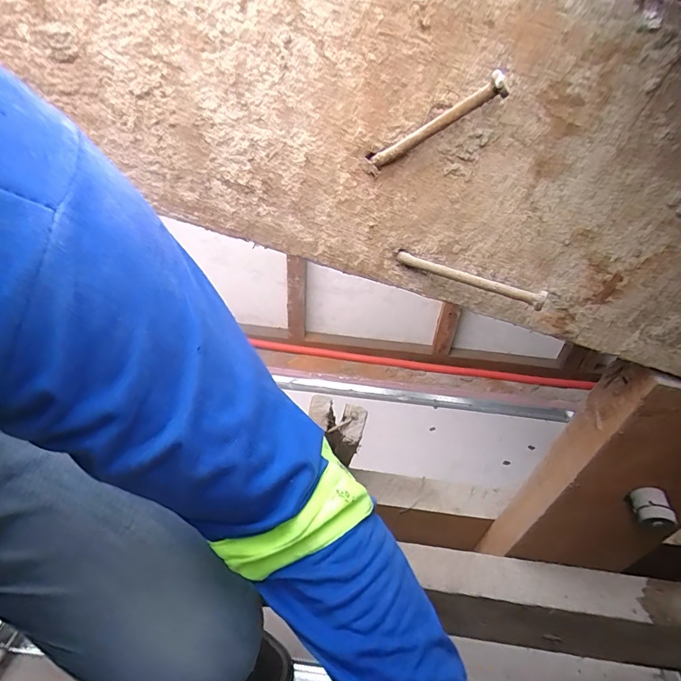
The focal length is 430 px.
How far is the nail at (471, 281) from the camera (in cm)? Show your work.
Edge pixels: (396, 259), (546, 301)
True span ≈ 7.7 cm
Span in the image = sqrt((546 - 396)^2 + (301 - 259)^2) = 156 px
Depth = focal length * true span / span in the image = 430 * 7.7 / 156 = 21.2 cm
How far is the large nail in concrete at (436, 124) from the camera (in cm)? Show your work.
Edge pixels: (376, 168), (506, 79)
True span ≈ 6.5 cm
Span in the image = sqrt((506 - 376)^2 + (168 - 79)^2) = 158 px
Depth = focal length * true span / span in the image = 430 * 6.5 / 158 = 17.7 cm
